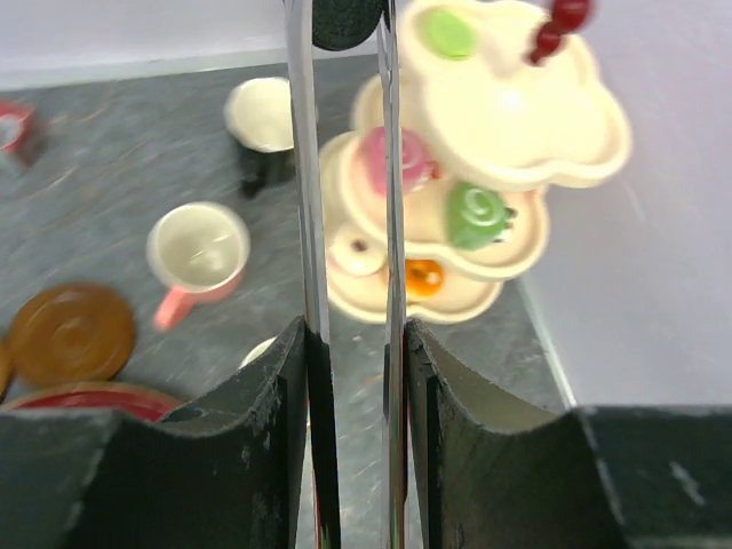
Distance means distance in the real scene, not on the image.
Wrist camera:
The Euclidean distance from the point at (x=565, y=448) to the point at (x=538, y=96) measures 37.5 cm.
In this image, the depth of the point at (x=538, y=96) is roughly 35.6 cm.
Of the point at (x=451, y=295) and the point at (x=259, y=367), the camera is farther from the point at (x=451, y=295).
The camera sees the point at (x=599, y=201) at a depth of 49.8 cm.
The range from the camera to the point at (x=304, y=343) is 12.3 cm.
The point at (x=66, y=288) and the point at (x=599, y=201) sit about 57.2 cm from each other.
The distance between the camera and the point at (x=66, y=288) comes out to 44.6 cm.
